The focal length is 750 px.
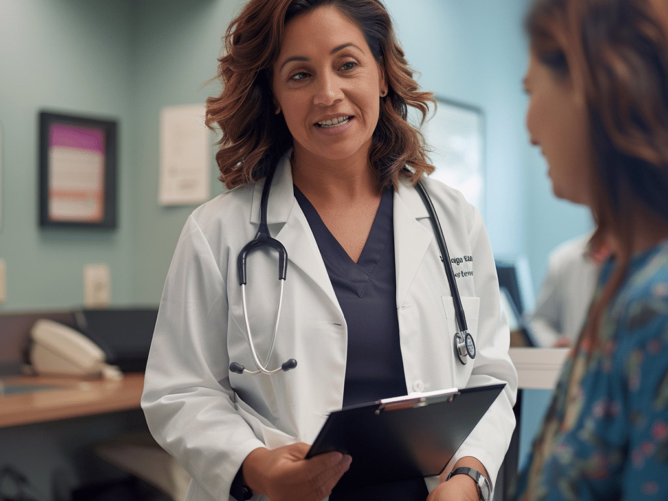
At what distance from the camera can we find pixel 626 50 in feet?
1.71

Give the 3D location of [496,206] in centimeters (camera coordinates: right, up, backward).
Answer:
(72, 19, -328)

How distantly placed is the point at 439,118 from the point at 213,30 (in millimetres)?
949

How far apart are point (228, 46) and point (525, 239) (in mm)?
2293

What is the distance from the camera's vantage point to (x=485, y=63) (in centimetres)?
325

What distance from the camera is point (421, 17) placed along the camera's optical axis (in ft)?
9.61

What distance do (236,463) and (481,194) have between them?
2.37 metres

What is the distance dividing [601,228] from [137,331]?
2576 mm

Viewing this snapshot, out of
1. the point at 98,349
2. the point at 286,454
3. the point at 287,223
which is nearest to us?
the point at 286,454

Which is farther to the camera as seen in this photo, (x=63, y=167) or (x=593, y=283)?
(x=63, y=167)

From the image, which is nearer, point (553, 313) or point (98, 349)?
point (553, 313)

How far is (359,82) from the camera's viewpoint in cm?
123

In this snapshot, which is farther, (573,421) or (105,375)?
(105,375)

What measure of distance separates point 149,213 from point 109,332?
22.3 inches

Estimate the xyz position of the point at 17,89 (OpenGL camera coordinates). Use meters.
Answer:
(-1.21, 0.62, -2.96)

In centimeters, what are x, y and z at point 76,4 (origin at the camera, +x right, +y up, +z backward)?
(-105, 100, -312)

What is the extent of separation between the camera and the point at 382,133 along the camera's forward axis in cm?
138

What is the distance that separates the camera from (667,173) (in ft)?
1.68

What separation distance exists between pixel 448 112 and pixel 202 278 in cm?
210

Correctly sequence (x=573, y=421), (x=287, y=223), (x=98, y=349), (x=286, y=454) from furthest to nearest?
(x=98, y=349) → (x=287, y=223) → (x=286, y=454) → (x=573, y=421)

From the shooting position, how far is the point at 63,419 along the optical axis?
9.16 ft

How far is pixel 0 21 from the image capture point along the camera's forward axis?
2.90m

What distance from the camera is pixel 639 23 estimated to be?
519mm
